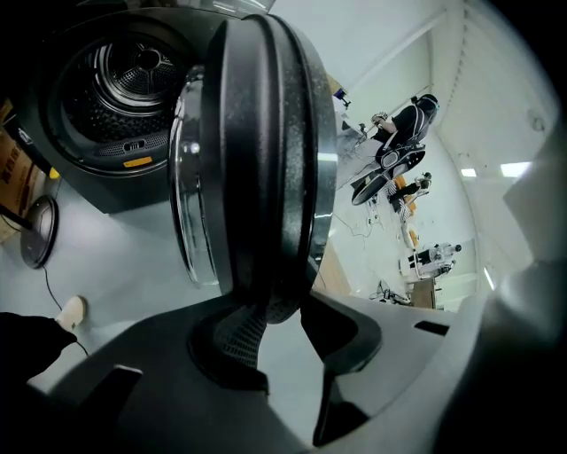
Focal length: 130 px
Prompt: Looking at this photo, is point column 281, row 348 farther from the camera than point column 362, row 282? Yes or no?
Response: no

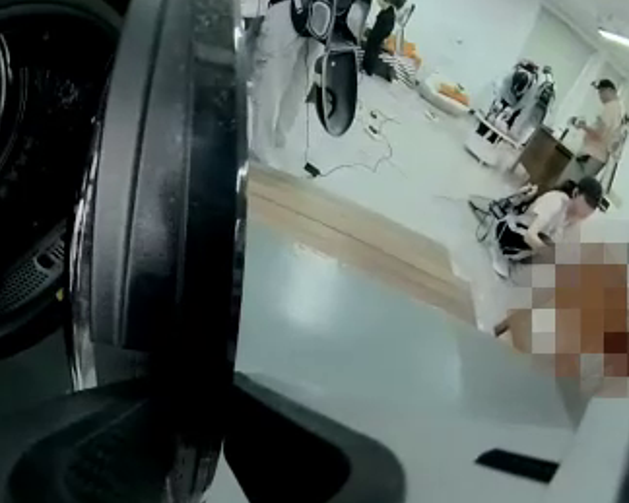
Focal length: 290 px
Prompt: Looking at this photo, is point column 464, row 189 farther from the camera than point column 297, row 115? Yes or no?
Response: yes

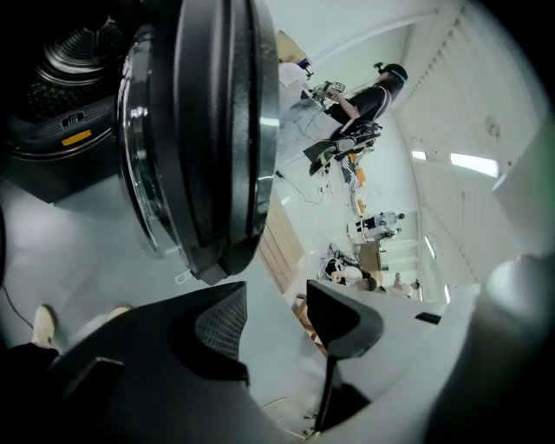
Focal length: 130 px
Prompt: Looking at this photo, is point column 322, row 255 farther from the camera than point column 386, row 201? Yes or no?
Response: no

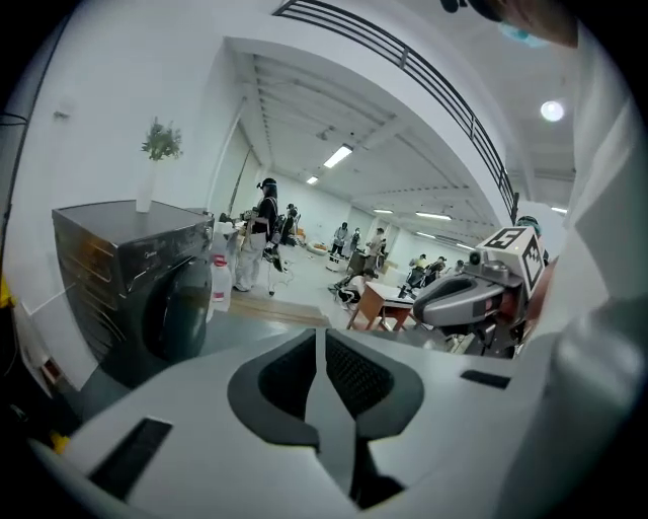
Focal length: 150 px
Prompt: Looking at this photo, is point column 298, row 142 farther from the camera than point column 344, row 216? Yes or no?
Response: no

